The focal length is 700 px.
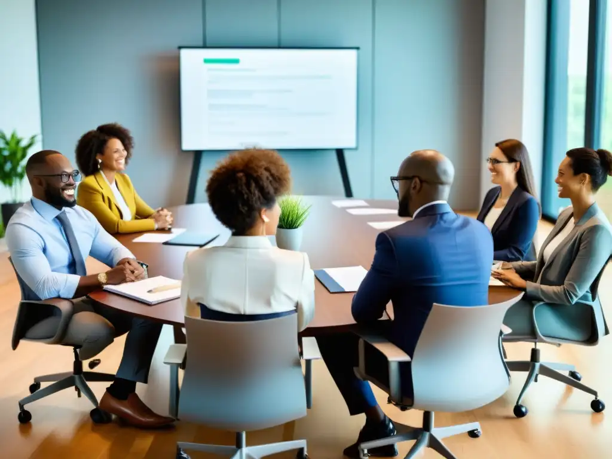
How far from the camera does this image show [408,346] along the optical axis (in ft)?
7.32

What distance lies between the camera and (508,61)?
7629 mm

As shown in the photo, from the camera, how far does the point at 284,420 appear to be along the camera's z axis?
2.15 metres

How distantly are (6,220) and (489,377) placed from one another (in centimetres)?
547

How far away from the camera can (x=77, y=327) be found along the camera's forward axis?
277cm

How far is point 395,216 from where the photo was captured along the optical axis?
4.33 m

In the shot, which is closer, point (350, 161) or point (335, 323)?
point (335, 323)

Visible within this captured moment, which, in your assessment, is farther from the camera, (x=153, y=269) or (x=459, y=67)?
(x=459, y=67)

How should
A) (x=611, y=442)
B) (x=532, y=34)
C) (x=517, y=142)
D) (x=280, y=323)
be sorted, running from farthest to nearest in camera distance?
1. (x=532, y=34)
2. (x=517, y=142)
3. (x=611, y=442)
4. (x=280, y=323)

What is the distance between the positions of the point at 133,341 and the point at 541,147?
599cm

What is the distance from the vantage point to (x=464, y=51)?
26.8 ft

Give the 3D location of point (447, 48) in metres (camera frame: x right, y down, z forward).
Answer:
(1.65, -2.10, 8.12)

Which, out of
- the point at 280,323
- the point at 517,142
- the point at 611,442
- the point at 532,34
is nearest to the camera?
the point at 280,323

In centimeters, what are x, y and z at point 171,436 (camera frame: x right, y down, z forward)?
(-55, 84, 283)

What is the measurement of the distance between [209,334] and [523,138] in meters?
6.13

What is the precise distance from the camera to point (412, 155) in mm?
2309

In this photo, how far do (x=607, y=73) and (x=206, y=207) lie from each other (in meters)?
3.95

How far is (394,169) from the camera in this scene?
329 inches

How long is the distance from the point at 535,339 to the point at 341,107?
5432mm

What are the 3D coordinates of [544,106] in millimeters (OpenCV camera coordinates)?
(2595, -1335, 7594)

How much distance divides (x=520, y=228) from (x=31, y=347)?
8.73 ft

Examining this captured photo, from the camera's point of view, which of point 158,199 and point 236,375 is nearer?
point 236,375

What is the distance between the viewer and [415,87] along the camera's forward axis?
8.16 m
